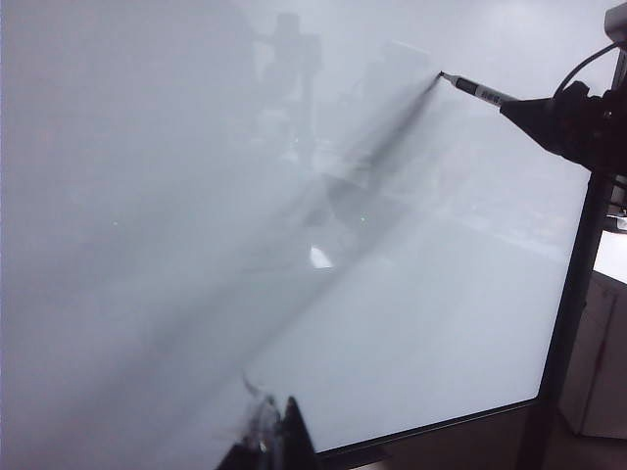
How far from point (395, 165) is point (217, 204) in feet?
0.69

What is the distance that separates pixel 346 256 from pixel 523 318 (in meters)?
0.35

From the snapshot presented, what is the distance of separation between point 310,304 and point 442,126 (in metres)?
0.26

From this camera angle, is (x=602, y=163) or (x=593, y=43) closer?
(x=602, y=163)

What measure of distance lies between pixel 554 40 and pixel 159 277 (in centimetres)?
54.0

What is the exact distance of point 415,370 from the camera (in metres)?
0.65

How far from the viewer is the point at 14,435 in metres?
0.46

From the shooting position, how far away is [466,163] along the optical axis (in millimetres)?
560

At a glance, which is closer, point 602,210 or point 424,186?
point 424,186

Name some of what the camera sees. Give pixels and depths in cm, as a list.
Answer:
- pen (479, 91): 47.0 cm
- board (411, 293): 60.0 cm

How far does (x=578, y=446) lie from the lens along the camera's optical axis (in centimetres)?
171.7

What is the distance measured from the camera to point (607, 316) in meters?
1.57

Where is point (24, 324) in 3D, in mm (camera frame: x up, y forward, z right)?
(-84, 421, -281)

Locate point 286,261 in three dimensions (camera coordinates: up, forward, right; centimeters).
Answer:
(-3.0, 50.8, -4.1)

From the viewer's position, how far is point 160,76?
0.39 m

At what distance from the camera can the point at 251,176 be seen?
45.5 centimetres

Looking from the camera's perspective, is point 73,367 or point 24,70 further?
point 73,367

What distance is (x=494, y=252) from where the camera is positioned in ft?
2.08
